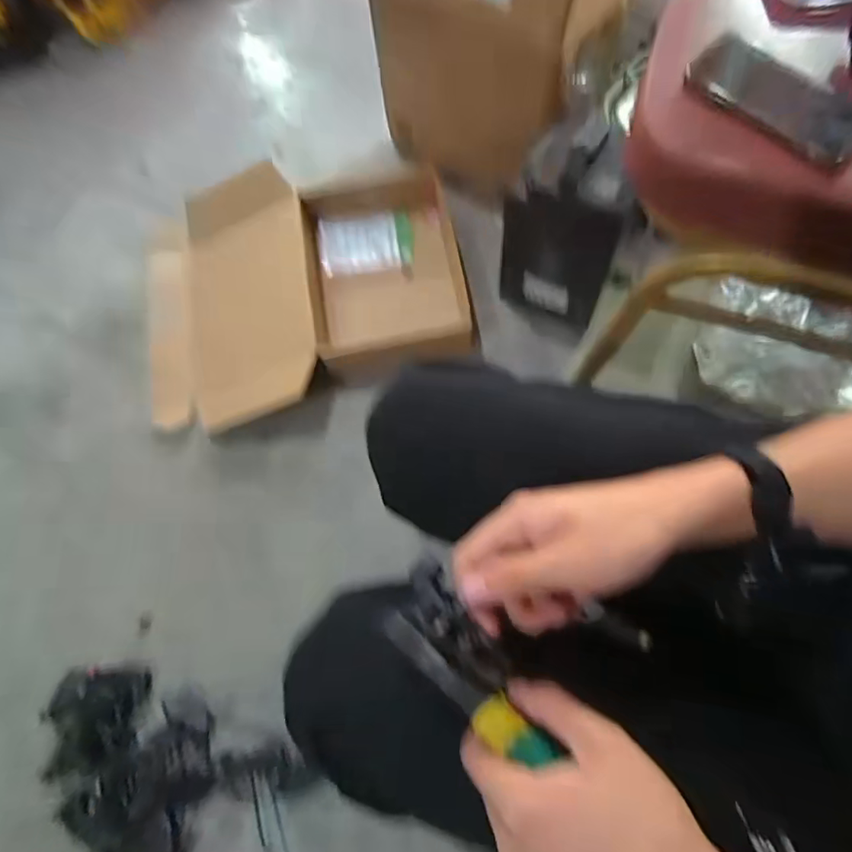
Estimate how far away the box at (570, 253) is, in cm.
83.3
